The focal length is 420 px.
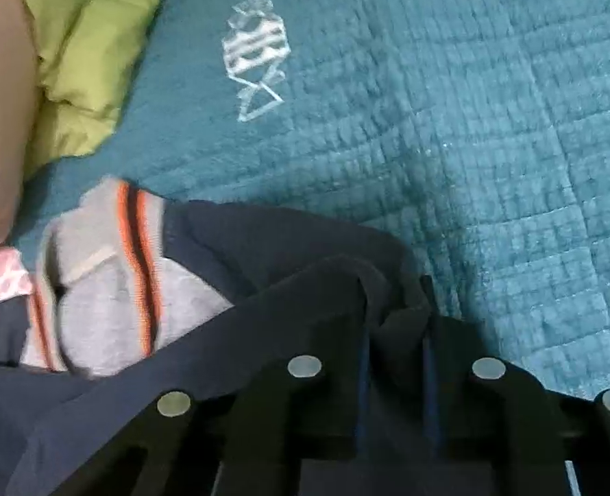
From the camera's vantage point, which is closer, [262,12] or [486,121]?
[486,121]

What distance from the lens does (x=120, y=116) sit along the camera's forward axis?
0.905 ft

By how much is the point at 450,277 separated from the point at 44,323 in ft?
0.835

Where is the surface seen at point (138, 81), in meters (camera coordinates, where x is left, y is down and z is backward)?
(0.128, -0.115, -0.278)

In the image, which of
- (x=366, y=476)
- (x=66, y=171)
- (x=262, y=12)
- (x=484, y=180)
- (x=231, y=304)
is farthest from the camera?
(x=66, y=171)

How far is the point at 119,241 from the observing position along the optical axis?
22.1 centimetres

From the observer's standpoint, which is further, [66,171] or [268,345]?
[66,171]

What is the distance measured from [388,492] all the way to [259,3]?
278 mm

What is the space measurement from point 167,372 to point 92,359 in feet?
0.245

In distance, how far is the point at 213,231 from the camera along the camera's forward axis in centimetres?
20.5

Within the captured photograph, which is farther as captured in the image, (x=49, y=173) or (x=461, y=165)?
(x=49, y=173)

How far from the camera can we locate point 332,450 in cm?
6.8

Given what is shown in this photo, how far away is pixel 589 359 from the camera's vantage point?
0.135 meters

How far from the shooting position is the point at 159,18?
0.288 metres

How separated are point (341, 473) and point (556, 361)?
94 millimetres

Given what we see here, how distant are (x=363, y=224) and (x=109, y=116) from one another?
0.203 metres

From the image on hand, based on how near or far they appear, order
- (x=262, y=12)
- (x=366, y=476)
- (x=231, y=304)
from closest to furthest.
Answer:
1. (x=366, y=476)
2. (x=231, y=304)
3. (x=262, y=12)

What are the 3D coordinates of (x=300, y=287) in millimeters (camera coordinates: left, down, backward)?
(2, 16, -171)

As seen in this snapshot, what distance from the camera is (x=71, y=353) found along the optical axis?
0.781ft

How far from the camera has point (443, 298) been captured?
0.544ft

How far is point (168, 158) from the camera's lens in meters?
0.244

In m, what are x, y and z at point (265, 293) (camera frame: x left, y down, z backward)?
(0.017, 0.019, -0.178)

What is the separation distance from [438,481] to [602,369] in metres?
0.078
